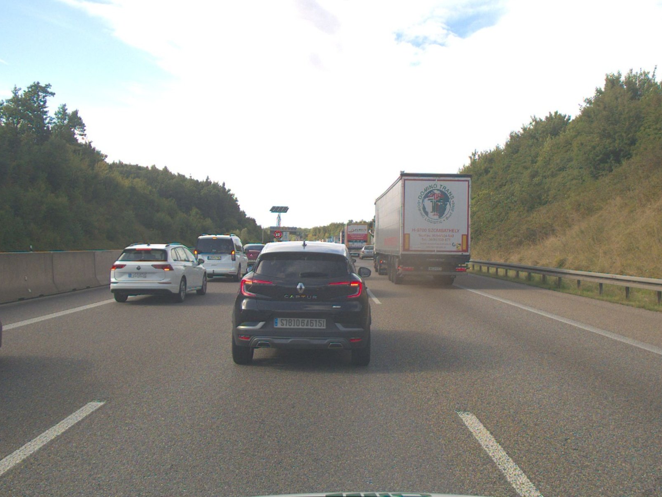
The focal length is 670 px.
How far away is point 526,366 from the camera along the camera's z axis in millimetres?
8752

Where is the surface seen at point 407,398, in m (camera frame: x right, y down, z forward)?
(0.78, 1.46, 6.84)

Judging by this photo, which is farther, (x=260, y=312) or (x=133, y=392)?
(x=260, y=312)

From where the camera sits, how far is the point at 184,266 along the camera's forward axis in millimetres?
17571

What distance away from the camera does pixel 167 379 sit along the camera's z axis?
766cm

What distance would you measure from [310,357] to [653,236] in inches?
1010

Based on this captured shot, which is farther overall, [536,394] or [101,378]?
[101,378]

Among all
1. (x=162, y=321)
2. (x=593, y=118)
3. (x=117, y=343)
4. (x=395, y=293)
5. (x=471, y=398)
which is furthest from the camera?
(x=593, y=118)

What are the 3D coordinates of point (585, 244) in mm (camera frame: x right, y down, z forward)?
(13586, -207, 35368)

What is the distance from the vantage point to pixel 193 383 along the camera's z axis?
7440 millimetres

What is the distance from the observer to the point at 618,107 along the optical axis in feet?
169

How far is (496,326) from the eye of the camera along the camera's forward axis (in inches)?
510

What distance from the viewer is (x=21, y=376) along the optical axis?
25.9 ft

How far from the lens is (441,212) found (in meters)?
23.9

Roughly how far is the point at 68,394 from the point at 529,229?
4184cm

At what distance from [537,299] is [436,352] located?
10645 millimetres

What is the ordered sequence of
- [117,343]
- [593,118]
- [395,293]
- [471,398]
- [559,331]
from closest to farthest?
[471,398]
[117,343]
[559,331]
[395,293]
[593,118]

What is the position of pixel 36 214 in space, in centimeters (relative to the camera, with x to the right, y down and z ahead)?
(-3035, -336, 6940)

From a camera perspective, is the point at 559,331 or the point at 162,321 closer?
the point at 559,331

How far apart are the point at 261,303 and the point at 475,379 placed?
8.79ft

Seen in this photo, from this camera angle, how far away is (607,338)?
11334 millimetres

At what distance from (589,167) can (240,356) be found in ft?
163

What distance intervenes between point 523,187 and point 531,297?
42851 mm
